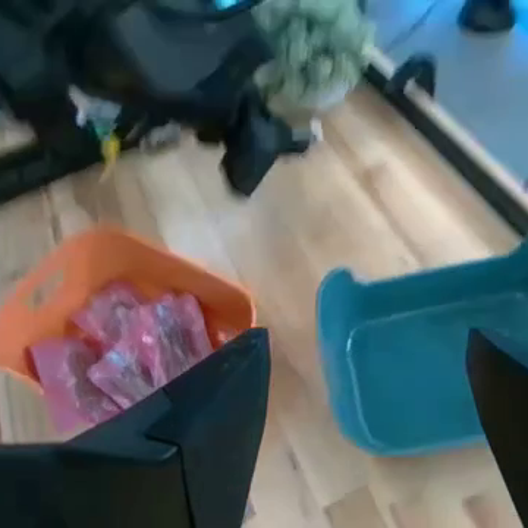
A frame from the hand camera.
Would cropping away the left half of this picture keep the part of the teal bin at (398, 321) in view?
A. yes
B. no
=> A
Turning the photo upside down by spinning it 180 degrees, on which side would the teal bin at (398, 321) appear, left or right?
A. left
B. right
=> A
